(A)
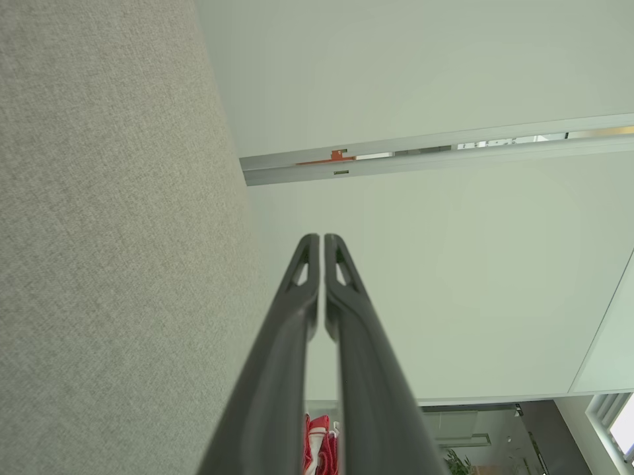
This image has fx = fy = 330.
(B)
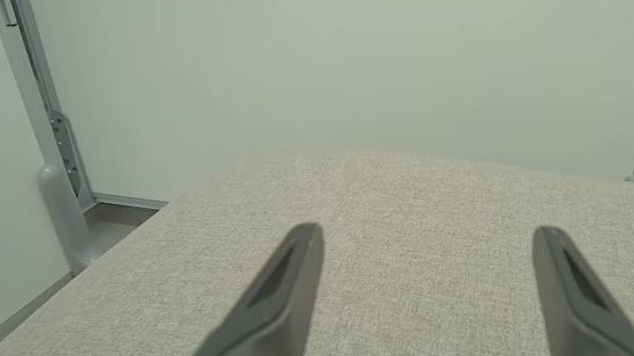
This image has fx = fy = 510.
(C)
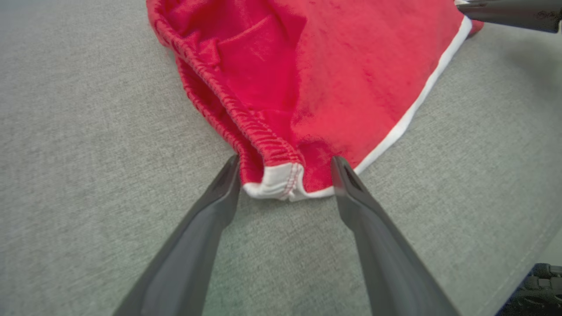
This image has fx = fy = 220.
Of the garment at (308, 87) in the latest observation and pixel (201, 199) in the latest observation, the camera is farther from the garment at (308, 87) in the latest observation.
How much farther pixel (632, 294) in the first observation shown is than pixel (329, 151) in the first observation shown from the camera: 15.2 cm.
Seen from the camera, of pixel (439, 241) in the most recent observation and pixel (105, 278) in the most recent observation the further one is pixel (439, 241) in the most recent observation.
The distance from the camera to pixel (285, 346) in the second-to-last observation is 8.4 cm.
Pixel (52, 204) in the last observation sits 9.5 cm from the camera.
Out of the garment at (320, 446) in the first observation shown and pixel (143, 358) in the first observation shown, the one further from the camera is the garment at (320, 446) in the first observation shown.
